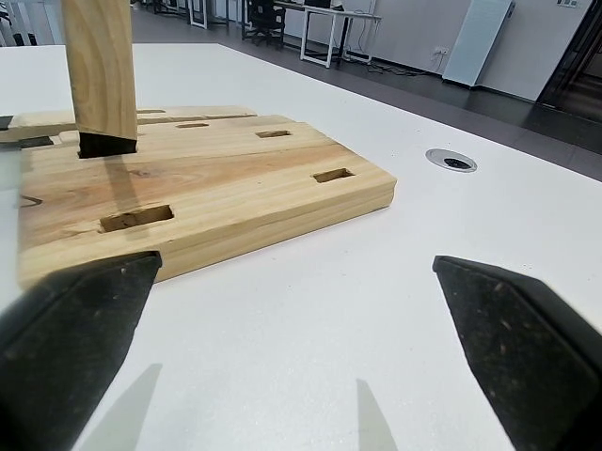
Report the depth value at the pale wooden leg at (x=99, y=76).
15 cm
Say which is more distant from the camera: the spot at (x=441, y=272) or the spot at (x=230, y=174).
the spot at (x=230, y=174)
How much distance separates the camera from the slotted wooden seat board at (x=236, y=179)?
18 cm
